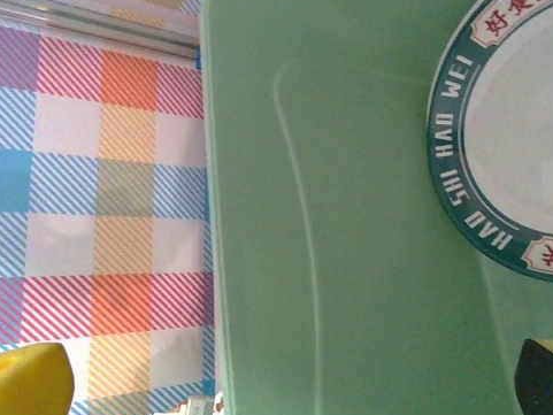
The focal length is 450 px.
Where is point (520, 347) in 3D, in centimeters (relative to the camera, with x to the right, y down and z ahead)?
(15.5, 8.9, 28.4)

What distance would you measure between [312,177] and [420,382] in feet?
0.435

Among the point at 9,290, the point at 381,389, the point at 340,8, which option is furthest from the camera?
the point at 9,290

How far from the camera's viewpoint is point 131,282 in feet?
2.281

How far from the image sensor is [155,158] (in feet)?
2.410

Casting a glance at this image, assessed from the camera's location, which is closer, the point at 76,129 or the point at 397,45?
the point at 397,45

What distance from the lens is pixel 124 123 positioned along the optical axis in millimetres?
713

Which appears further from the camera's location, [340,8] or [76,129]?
[76,129]

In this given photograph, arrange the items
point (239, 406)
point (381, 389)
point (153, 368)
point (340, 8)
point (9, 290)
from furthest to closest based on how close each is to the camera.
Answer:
point (153, 368), point (9, 290), point (340, 8), point (381, 389), point (239, 406)

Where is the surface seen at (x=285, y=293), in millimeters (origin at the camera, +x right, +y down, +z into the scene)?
(5, 45, 238)

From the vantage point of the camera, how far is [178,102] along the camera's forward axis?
765mm

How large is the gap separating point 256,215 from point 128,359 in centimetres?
53.3

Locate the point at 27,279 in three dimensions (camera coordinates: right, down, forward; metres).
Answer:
(-0.339, 0.098, 0.620)

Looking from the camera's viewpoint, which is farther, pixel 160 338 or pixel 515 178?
pixel 160 338

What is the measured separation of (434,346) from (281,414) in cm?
10.7

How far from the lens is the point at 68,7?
2.133ft

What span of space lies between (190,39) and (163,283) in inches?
15.86

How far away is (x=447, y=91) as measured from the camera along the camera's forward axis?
11.79 inches

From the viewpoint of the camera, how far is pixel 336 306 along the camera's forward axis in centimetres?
24.9

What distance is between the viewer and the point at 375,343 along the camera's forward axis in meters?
0.253

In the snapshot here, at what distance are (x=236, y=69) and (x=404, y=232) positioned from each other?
0.145 metres

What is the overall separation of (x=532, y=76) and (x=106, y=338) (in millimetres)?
631

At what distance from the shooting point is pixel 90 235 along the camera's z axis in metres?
0.670
